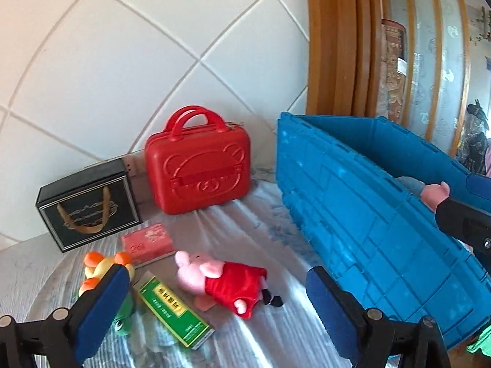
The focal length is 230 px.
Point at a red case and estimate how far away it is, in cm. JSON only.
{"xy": [197, 166], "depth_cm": 58.6}
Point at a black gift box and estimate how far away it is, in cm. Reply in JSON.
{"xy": [91, 204], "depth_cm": 52.8}
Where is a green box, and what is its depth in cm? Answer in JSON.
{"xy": [190, 330], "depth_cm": 34.0}
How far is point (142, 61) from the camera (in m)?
0.518
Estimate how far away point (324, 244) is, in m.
0.408
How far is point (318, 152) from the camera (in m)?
0.378
